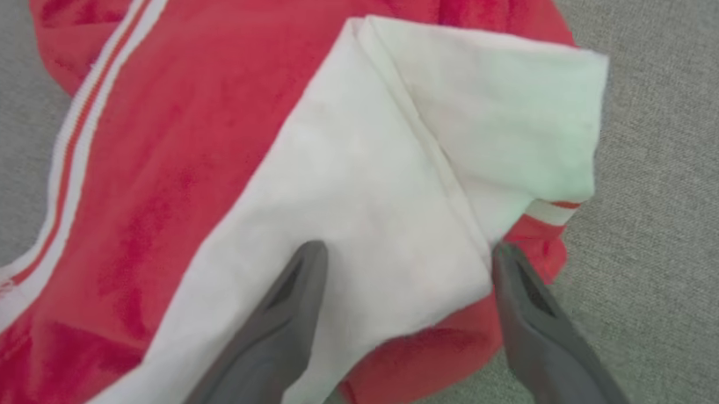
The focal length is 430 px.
Q1. Point to a white sleeve, then give the depth in cm.
A1. (403, 161), 10.2 centimetres

Q2. What's the camera's distance to the point at (626, 24) (cm)? Answer in a sentence.
A2. The point at (626, 24) appears at a camera distance of 16.7 centimetres.

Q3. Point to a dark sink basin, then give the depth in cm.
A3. I don't see any dark sink basin in this image.

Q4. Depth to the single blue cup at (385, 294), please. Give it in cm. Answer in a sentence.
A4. This photo doesn't show any single blue cup.

Q5. please estimate depth for the point at (539, 380)
Give it in cm. Answer in a sentence.
A5. The range from the camera to the point at (539, 380) is 7.6 centimetres.

